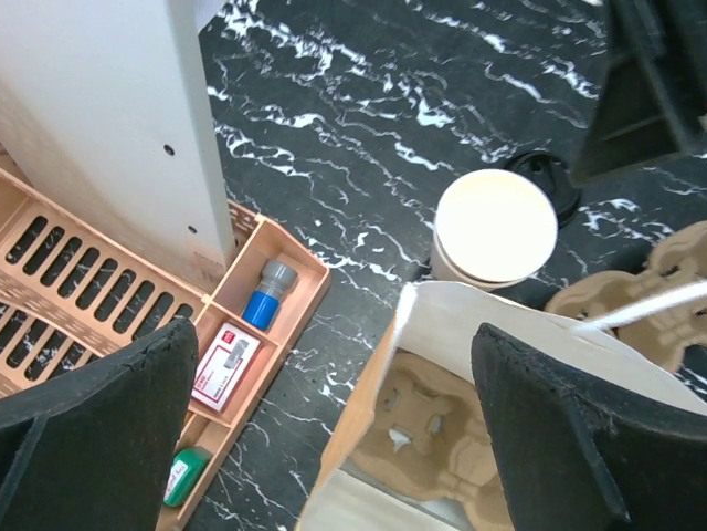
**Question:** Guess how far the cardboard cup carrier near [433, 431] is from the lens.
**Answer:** about 39.6 centimetres

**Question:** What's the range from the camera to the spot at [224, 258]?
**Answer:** about 38.8 centimetres

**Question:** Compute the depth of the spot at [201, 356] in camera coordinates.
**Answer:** about 42.3 centimetres

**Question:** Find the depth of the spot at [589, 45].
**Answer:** about 55.4 centimetres

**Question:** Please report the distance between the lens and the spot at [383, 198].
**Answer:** about 50.2 centimetres

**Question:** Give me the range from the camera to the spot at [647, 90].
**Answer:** about 26.1 centimetres

